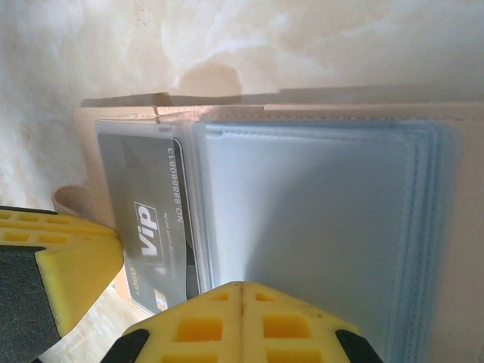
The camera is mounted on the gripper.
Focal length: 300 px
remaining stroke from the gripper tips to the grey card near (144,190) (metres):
0.036
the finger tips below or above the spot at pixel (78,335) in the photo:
above
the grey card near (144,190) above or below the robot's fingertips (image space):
above
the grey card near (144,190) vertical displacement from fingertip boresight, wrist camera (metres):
up by 0.019
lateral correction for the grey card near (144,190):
left
